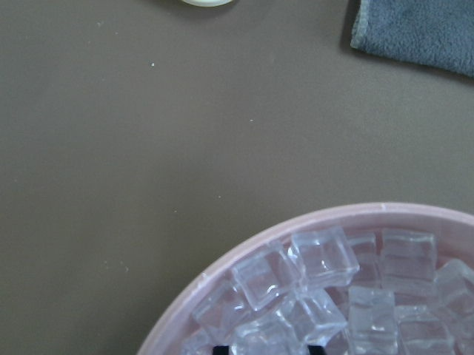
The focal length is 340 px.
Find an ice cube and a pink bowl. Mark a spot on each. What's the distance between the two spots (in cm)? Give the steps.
Ice cube: at (321, 253), depth ~ 17.4 cm
Pink bowl: at (453, 225), depth ~ 18.8 cm
Offset in the image plane ~ 7.7 cm
Depth offset = 18.8 - 17.4 = 1.4 cm
Distance = sqrt(offset in the image plane**2 + depth offset**2) = sqrt(7.7**2 + 1.4**2) = 7.8 cm
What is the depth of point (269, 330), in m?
0.163
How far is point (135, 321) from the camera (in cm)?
21.3
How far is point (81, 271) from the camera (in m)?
0.216
